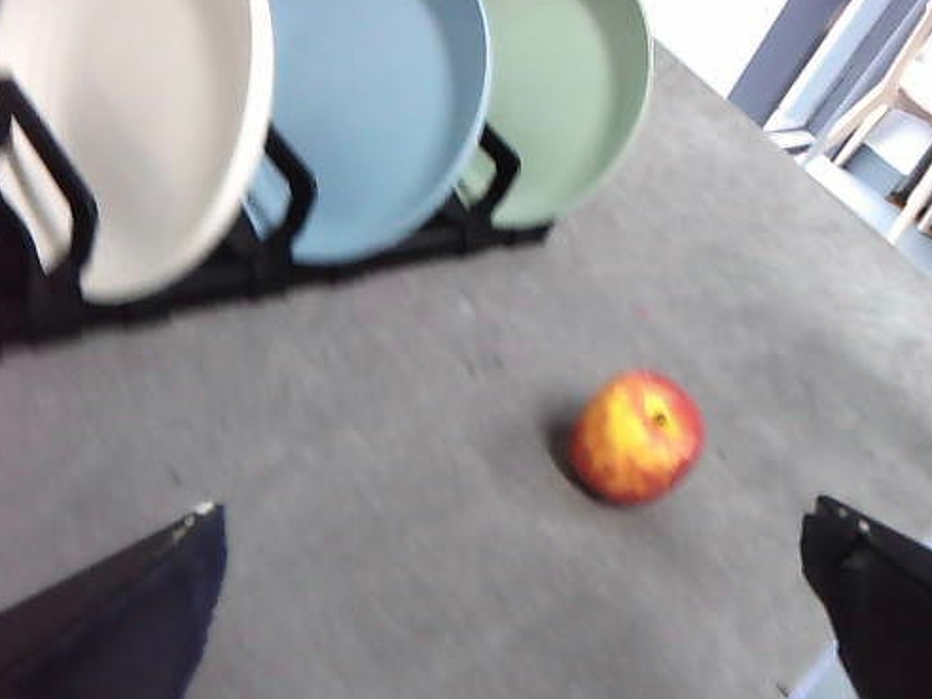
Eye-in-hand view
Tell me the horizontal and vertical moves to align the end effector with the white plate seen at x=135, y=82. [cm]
left by 19.7 cm, up by 4.8 cm
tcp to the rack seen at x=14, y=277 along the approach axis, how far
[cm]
around 28.4 cm
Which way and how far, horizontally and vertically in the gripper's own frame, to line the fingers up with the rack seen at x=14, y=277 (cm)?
left by 24.1 cm, down by 3.8 cm
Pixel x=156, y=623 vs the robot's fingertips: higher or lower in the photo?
lower
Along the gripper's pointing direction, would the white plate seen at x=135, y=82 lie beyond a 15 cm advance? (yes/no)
yes
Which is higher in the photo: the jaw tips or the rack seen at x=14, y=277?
the rack seen at x=14, y=277
